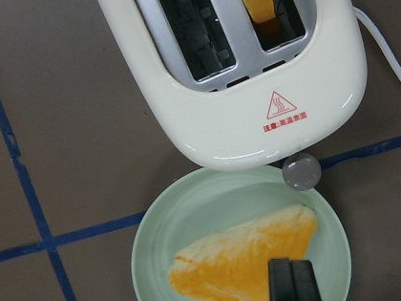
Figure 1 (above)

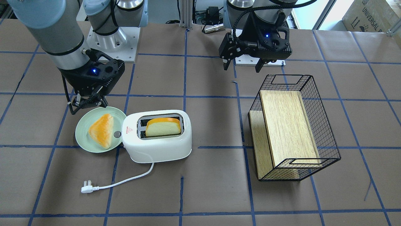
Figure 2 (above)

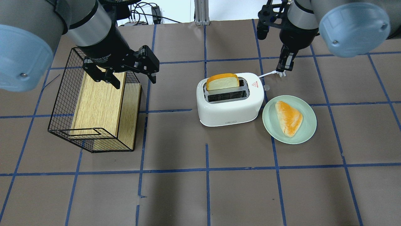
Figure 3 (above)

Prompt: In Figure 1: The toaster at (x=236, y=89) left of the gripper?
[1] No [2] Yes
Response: 2

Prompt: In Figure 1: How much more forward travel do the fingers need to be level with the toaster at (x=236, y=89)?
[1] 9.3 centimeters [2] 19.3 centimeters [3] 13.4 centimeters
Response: 1

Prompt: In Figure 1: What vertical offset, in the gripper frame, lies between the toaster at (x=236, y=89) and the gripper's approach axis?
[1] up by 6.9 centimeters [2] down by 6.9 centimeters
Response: 1

